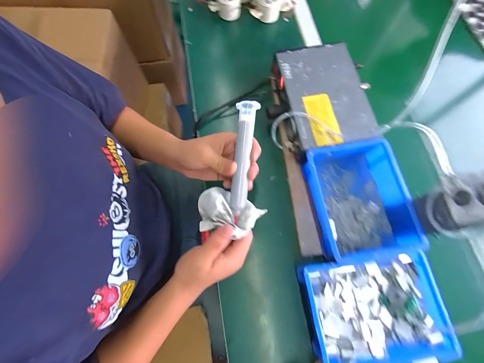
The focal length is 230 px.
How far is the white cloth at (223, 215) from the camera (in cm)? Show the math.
Endpoints: (197, 202), (253, 227)
Real span ≈ 9.3 cm
Apparent span = sqrt((253 - 197)^2 + (227 - 202)^2) = 61 px
Depth = focal length * real span / apparent span = 230 * 9.3 / 61 = 35.1 cm
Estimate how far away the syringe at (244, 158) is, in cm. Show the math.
Endpoints: (246, 100), (239, 215)
Real span ≈ 17.8 cm
Apparent span = sqrt((246 - 239)^2 + (215 - 100)^2) = 115 px
Depth = focal length * real span / apparent span = 230 * 17.8 / 115 = 35.6 cm
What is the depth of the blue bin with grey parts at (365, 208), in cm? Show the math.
Endpoints: (347, 143), (377, 258)
Real span ≈ 21.4 cm
Apparent span = sqrt((377 - 347)^2 + (258 - 143)^2) = 119 px
Depth = focal length * real span / apparent span = 230 * 21.4 / 119 = 41.4 cm
